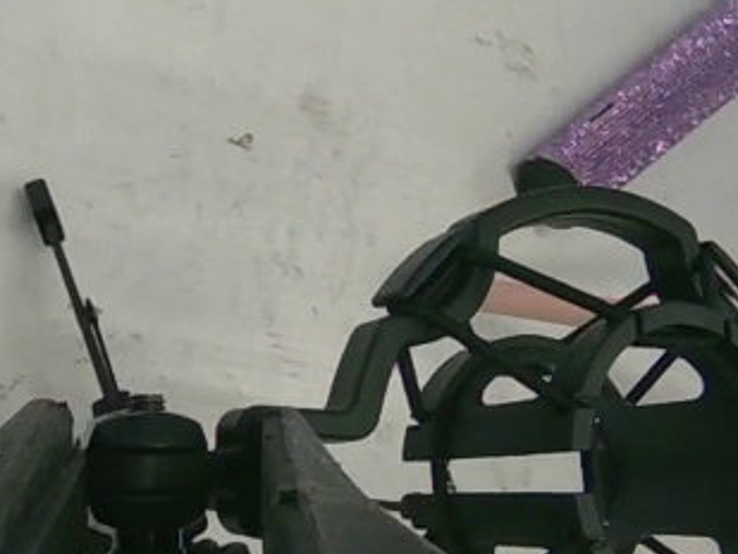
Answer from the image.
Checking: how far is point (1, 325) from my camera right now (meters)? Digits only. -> 0.325
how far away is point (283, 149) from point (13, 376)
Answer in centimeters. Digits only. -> 14.0
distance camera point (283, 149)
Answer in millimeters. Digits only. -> 404
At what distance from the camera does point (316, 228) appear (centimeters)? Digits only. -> 41.1
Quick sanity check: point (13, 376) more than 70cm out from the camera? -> nope
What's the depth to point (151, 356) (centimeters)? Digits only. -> 35.8
